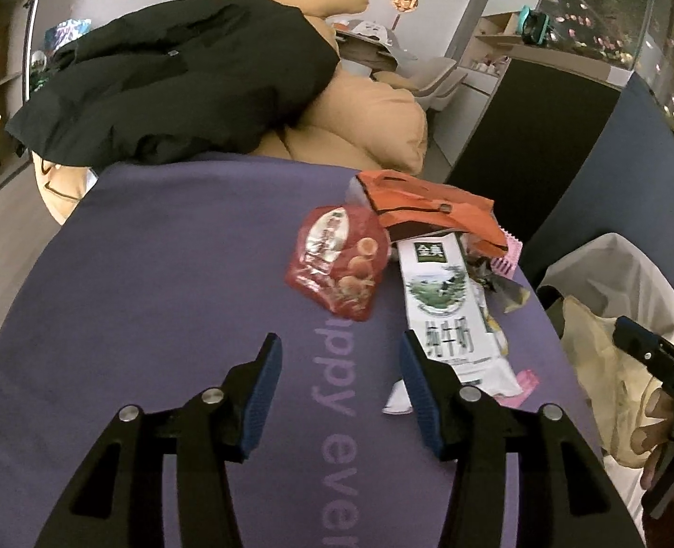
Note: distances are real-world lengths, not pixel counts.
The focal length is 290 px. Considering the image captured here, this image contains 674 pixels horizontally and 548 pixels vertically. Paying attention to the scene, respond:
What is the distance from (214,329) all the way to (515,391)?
194mm

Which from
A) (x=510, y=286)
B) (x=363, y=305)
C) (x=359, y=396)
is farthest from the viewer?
(x=510, y=286)

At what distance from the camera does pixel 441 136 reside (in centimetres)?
258.3

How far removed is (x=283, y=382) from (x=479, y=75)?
117.98 inches

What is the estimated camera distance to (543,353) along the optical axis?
24.0 centimetres

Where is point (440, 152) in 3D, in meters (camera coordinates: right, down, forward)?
(1.012, -1.191, 2.569)

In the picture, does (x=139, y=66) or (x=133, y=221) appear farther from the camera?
(x=139, y=66)

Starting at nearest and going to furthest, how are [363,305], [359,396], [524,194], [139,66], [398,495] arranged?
[398,495] → [359,396] → [363,305] → [139,66] → [524,194]

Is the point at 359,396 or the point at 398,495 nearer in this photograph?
the point at 398,495

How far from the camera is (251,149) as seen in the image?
1.172 ft

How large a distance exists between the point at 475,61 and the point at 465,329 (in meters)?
3.717

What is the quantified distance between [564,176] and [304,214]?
0.439m

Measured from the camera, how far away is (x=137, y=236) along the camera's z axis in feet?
0.692

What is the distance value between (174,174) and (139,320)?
0.627 feet

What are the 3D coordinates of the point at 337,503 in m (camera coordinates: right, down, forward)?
(0.000, 0.123, 0.121)

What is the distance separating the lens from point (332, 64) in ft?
1.745

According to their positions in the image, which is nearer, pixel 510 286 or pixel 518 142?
pixel 510 286

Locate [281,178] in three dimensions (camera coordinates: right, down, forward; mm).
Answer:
(-65, -111, 324)

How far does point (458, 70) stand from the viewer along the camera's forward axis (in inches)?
83.08

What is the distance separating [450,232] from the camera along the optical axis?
24.3cm

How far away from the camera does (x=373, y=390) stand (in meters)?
0.178

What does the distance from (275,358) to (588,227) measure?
583mm

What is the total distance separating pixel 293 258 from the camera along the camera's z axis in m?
0.212
